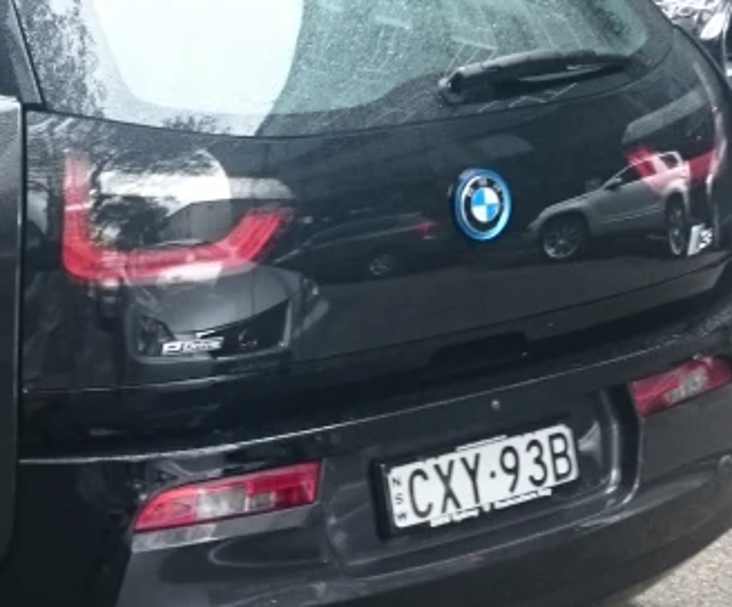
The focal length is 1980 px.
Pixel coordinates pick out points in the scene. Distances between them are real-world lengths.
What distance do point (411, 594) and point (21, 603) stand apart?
1.99 ft

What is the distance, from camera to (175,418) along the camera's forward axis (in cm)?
292

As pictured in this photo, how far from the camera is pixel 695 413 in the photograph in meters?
3.60

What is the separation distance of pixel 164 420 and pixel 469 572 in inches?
23.1

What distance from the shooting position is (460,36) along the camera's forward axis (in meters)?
3.40

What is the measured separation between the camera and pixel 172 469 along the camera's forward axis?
2922 millimetres

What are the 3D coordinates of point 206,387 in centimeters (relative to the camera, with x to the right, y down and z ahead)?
(-24, 12, 292)

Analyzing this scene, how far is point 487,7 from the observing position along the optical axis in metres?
3.51

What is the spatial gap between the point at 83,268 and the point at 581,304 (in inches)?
36.5

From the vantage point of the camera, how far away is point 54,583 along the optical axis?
2924 millimetres

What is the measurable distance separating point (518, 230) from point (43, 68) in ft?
2.68

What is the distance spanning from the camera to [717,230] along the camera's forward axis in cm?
365

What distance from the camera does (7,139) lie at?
293 centimetres

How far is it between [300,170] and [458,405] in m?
0.48

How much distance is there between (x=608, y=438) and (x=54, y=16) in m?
1.19

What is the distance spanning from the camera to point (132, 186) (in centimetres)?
289

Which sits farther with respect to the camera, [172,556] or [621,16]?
[621,16]

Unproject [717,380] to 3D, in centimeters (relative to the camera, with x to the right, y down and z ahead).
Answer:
(64, 14, 368)

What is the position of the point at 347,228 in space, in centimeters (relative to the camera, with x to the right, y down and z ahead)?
(-3, -11, 302)
